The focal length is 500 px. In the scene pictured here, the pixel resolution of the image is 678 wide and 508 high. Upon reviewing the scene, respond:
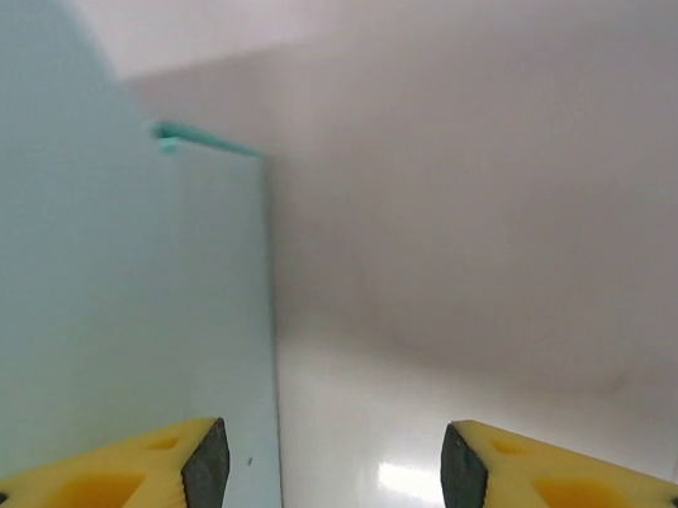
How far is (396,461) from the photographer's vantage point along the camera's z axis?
0.128 meters

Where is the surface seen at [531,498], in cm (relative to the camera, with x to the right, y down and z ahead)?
(2.5, 3.2, 6.4)

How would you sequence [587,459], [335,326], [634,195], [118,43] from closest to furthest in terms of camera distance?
[587,459]
[634,195]
[335,326]
[118,43]

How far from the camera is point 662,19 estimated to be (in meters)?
0.101

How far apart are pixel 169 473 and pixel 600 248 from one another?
0.309 feet

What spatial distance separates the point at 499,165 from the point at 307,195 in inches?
1.94

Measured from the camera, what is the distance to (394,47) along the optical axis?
122 millimetres

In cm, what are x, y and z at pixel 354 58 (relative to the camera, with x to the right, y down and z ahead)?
(0.4, -4.9, 12.7)

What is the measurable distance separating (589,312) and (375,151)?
0.062 meters

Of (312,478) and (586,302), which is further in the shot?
(312,478)

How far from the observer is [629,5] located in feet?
0.338

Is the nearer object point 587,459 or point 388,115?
point 587,459

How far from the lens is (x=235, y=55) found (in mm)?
140

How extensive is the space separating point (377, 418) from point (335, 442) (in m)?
0.015

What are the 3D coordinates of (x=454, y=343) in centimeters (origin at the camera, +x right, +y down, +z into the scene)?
(2.8, 2.2, 12.1)

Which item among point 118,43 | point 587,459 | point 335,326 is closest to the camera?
point 587,459

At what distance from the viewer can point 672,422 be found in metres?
0.104

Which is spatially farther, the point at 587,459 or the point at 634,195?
the point at 634,195

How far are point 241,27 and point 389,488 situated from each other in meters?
0.132

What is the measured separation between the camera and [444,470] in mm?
93

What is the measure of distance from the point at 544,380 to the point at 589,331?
1.5 centimetres

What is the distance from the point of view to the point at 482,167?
116 mm

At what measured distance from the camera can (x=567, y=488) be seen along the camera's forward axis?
2.77 inches
